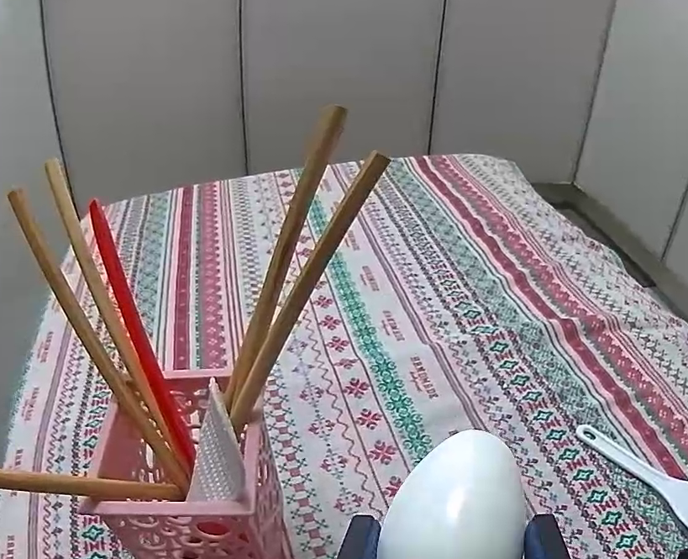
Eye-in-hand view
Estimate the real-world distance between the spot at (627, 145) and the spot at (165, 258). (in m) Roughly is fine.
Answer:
1.00 m
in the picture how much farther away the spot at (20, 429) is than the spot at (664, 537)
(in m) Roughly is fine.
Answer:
0.10 m
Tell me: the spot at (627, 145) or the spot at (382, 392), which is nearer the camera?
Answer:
the spot at (382, 392)
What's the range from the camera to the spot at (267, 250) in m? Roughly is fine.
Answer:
0.53 m
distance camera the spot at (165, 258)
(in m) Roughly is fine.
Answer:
0.54 m
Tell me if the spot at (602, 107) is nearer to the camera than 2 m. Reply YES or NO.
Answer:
YES
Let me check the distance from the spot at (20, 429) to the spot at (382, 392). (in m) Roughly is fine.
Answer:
0.29 m
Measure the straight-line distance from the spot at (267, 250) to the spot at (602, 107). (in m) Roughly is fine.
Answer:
0.98 m
